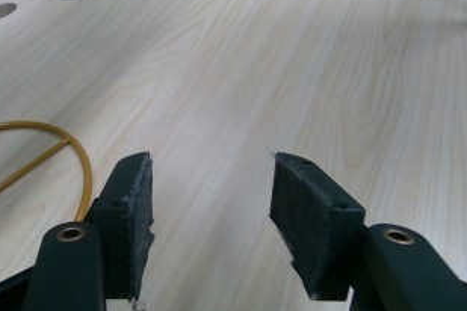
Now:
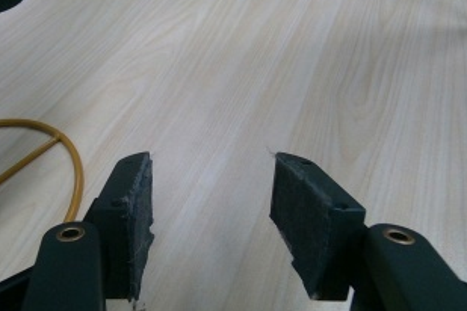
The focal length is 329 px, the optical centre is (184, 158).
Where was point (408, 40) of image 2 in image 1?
[412, 50]
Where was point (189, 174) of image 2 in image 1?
[196, 178]
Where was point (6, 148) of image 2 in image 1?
[17, 150]
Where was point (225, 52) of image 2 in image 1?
[232, 59]
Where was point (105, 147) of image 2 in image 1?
[113, 150]
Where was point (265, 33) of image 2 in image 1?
[271, 41]
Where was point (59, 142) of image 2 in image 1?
[69, 145]
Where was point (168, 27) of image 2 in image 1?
[176, 34]
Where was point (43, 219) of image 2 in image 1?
[52, 220]
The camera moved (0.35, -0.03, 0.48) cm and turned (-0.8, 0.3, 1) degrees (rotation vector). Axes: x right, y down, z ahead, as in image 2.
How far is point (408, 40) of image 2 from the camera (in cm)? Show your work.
In image 1: (412, 50)
Lens distortion: small
Corrected for the turn = (412, 50) rotated by (0.8, -0.3, -1) degrees = (409, 41)
Parallax in x = 409 - 408 = 1 px, too small to triangulate
Estimated depth ≈ 26.0 cm
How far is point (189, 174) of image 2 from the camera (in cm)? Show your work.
In image 1: (196, 178)
Lens distortion: small
Corrected for the turn = (196, 178) rotated by (0.8, -0.3, -1) degrees = (195, 173)
Parallax in x = 195 - 189 = 6 px, too small to triangulate
Estimated depth ≈ 20.6 cm
